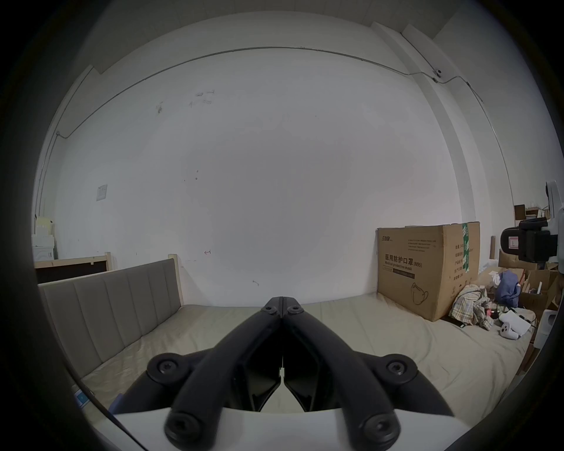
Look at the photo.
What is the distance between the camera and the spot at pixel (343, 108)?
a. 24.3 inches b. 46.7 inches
b
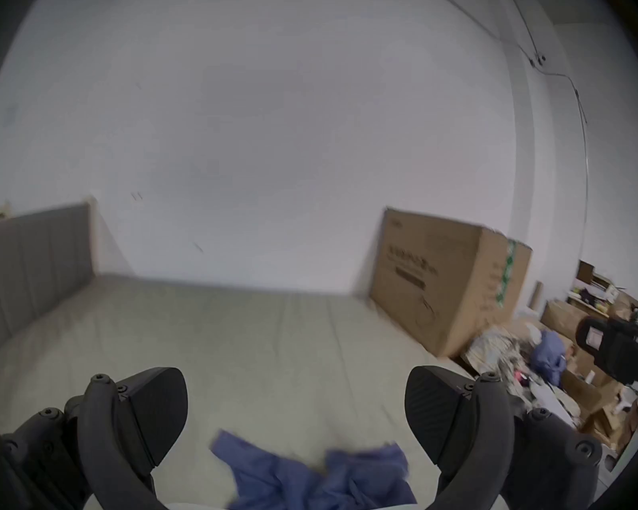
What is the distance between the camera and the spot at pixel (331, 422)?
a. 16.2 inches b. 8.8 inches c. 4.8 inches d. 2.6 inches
a
